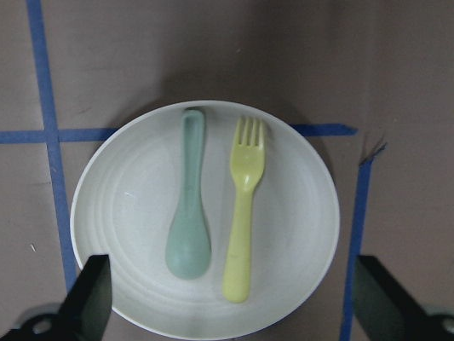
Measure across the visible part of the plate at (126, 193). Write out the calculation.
Actual size ≈ 20.0 cm
Opposite edges: (71, 220), (338, 220)
Apparent size = 338 - 71 = 267 px
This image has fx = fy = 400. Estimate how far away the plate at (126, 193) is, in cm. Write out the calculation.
Distance from the camera = focal length * actual size / apparent size = 400 * 20.0 / 267 = 30.0 cm
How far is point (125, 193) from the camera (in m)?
0.316
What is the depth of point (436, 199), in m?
0.329
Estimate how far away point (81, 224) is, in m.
0.304
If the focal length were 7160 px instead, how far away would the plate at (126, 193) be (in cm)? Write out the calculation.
Distance from the camera = focal length * actual size / apparent size = 7160 * 20.0 / 267 = 536.3 cm
